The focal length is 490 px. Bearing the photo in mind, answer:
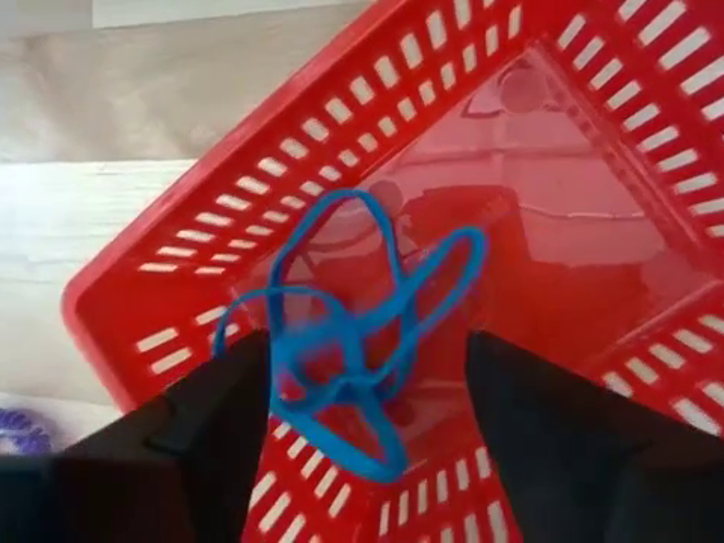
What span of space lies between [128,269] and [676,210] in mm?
144

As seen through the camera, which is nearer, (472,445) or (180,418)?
(180,418)

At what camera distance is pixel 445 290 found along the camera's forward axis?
0.151 meters

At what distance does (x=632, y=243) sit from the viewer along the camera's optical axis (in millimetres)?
141

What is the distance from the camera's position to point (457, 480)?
14.4cm

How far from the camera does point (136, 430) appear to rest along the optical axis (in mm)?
61

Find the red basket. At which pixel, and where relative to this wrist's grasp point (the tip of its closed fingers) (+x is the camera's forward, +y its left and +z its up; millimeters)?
[632, 287], offset (32, -73, 13)

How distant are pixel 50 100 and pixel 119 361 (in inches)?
4.59

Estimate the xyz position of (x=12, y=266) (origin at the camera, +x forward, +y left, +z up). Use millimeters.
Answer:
(181, 137, 2)

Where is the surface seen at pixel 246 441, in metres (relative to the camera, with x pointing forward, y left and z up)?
(0.083, 0.020, -0.029)

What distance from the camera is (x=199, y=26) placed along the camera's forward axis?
6.26 inches

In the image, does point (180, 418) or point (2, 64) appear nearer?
point (180, 418)

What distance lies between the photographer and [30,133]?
0.573 feet

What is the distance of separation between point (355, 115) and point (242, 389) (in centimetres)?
7.2

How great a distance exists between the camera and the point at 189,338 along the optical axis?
0.454 ft

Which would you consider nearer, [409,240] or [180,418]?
[180,418]

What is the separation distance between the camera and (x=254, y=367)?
0.085 m

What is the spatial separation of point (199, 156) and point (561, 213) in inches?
4.56
